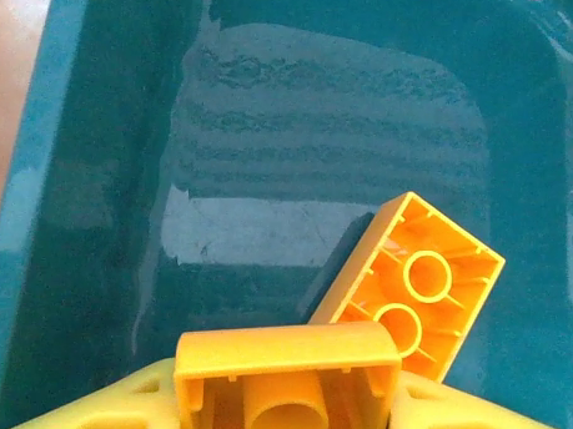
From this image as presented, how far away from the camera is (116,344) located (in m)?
0.12

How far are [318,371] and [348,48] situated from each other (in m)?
0.12

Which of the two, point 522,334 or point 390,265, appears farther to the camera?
point 522,334

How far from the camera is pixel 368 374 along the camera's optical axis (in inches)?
2.62

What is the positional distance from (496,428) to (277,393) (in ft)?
0.10

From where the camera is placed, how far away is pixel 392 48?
0.16 meters

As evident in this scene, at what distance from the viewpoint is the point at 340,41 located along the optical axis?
15.6 cm

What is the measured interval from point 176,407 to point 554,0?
0.571 feet

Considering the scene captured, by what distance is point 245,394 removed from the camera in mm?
67

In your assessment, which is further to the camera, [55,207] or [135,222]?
[135,222]

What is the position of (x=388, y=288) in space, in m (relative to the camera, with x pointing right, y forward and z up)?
(0.027, 0.130, -0.020)

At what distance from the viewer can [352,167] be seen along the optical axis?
150 mm

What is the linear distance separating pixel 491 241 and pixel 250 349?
11.6cm

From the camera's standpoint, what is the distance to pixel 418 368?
0.413 ft

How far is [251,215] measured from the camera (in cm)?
14.1

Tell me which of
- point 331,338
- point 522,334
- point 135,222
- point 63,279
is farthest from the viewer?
point 522,334

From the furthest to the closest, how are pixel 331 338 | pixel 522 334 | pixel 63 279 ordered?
pixel 522 334, pixel 63 279, pixel 331 338

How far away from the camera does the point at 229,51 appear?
0.483ft

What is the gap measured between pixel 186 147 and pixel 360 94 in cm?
5.7

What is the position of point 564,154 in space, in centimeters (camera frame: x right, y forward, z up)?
(9.4, 16.5, 2.0)

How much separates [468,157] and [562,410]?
0.08m

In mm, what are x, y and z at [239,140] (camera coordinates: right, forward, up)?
(-14, 144, 22)

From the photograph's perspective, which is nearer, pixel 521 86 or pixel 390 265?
pixel 390 265
